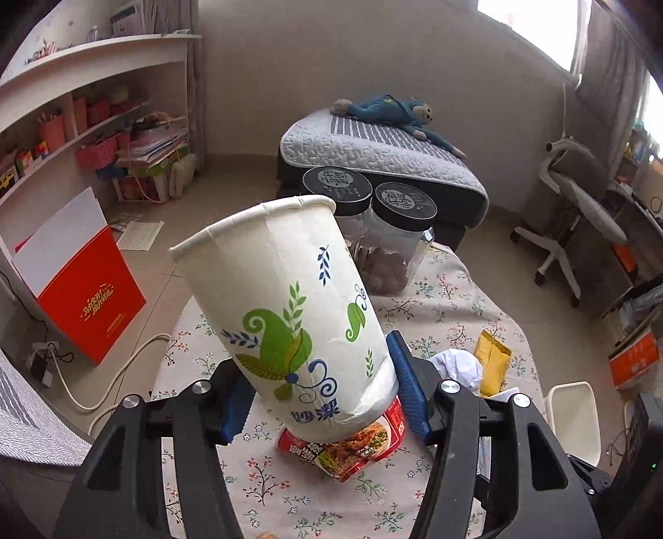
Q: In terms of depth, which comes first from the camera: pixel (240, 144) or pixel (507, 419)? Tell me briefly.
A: Closer: pixel (507, 419)
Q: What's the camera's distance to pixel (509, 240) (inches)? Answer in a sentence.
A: That's 44.9 inches.
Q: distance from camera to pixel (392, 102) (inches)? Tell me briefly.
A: Maybe 28.0 inches.
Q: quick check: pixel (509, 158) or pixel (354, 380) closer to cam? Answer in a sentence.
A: I'd say pixel (354, 380).
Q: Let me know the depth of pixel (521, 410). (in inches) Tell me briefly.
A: About 2.1 inches.
